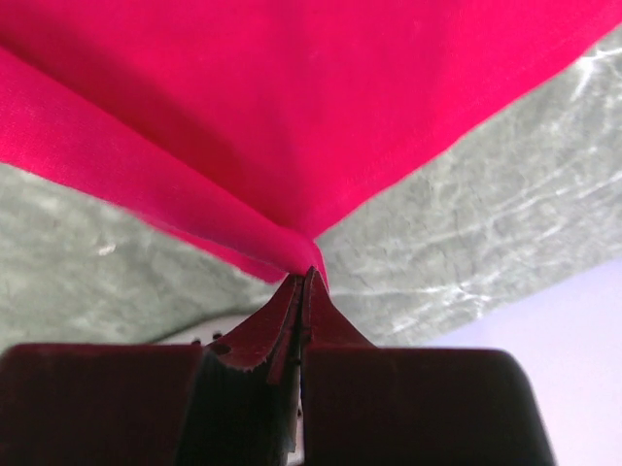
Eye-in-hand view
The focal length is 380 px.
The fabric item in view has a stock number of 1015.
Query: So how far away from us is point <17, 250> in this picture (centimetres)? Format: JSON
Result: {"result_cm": 14.3}
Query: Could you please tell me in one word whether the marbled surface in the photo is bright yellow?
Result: Grey
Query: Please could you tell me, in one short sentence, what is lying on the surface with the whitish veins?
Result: A piece of cloth is lying on the veined surface.
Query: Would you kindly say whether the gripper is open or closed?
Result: It looks closed.
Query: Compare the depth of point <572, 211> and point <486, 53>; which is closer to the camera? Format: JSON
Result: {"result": "point <486, 53>"}
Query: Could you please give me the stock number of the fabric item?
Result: It's 1015.
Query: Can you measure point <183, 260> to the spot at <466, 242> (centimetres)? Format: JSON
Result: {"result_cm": 17.8}
